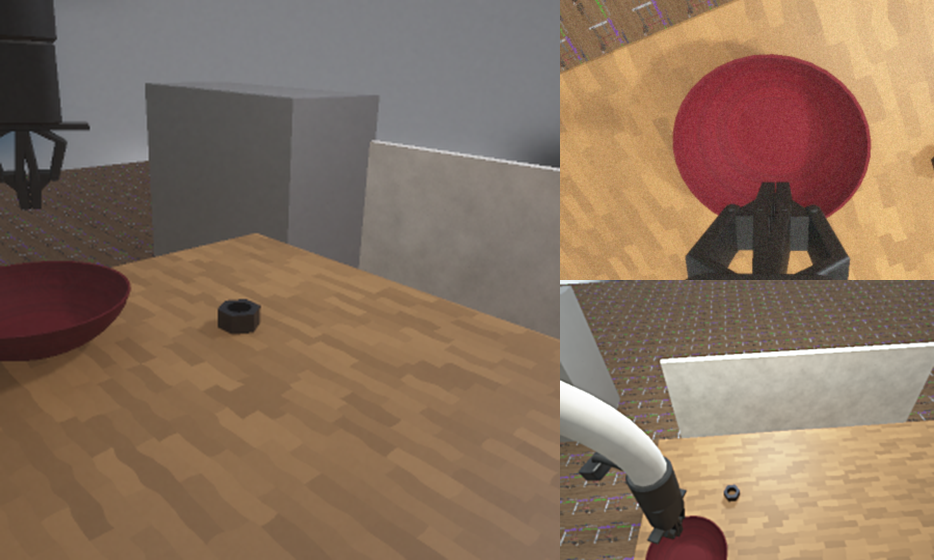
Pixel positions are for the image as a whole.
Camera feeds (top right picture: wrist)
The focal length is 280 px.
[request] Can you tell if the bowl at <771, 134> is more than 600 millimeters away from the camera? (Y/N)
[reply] N
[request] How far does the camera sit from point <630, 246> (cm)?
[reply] 40.4 centimeters
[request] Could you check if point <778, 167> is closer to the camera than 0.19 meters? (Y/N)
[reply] N
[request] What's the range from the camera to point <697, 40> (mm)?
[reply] 271 millimeters
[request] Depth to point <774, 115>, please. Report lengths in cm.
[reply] 28.8 centimeters
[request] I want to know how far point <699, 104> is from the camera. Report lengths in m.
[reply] 0.268 meters
